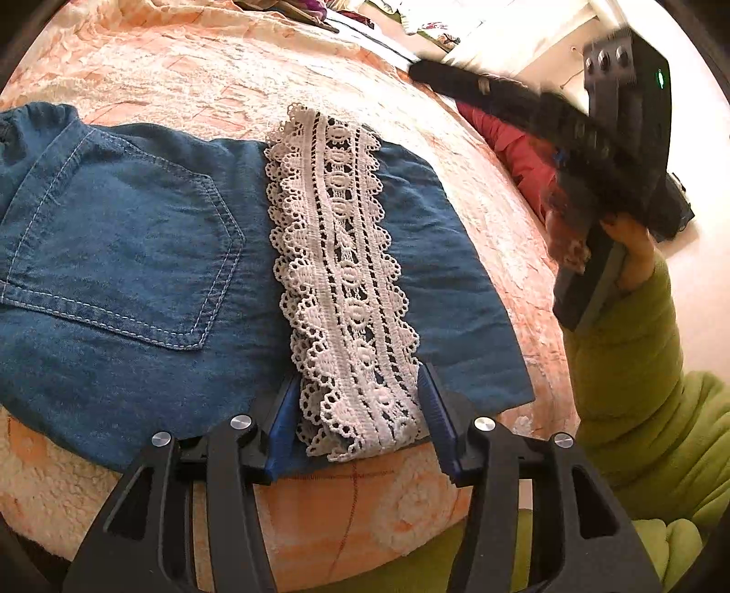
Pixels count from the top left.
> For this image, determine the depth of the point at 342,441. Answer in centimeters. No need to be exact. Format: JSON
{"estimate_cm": 9}
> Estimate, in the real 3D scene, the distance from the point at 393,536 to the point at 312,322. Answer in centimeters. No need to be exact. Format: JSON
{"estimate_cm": 12}
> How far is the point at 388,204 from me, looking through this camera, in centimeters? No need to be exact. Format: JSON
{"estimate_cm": 17}
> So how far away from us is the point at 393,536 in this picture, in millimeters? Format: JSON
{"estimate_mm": 105}
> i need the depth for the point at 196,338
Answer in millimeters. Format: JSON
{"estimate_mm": 89}
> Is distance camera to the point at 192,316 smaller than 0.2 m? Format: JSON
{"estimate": true}
